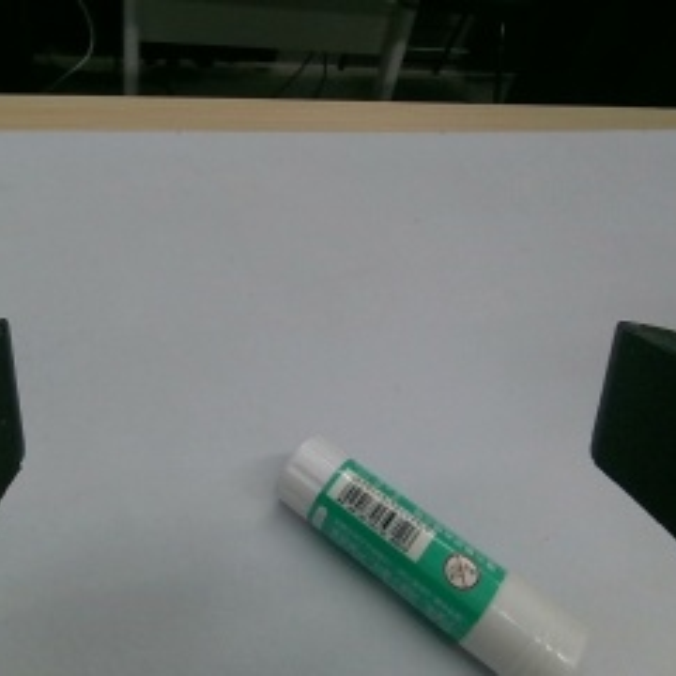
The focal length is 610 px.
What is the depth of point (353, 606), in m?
0.19
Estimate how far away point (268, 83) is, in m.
1.97
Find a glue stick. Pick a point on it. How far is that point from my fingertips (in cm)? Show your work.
Where the fingertips would meet: pixel (322, 349), depth ≈ 11.2 cm
Glue stick: pixel (528, 640), depth ≈ 17.2 cm
Ahead = object depth - fingertip depth = 17.2 - 11.2 = 6.0 cm
Right of the fingertips ≈ 6.4 cm
Down from the fingertips ≈ 8.4 cm
Total distance = sqrt(ahead^2 + right^2 + down^2) = sqrt(6.0^2 + 6.4^2 + 8.4^2) = 12.1 cm
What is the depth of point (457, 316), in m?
0.30
